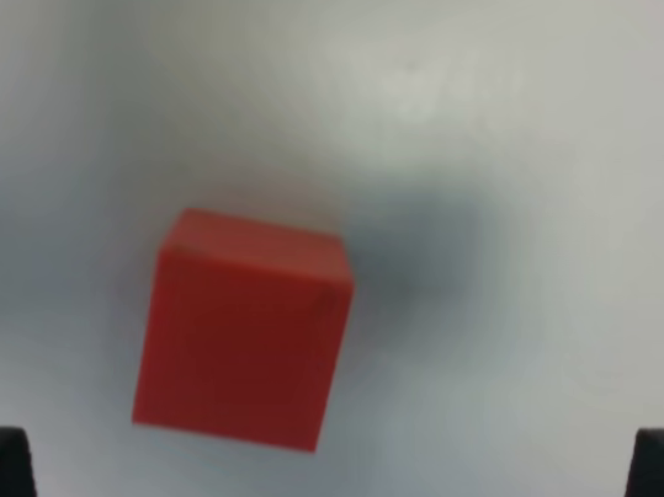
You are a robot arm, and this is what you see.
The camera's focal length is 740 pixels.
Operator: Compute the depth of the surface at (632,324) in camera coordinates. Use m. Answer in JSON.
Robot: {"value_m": 0.199}
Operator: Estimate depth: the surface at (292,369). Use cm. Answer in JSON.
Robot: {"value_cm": 14.7}
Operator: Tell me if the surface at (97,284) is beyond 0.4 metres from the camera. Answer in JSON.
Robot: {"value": false}
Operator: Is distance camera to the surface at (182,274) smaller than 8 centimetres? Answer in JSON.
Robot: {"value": false}
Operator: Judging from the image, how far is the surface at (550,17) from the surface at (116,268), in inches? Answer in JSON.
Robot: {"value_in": 4.6}
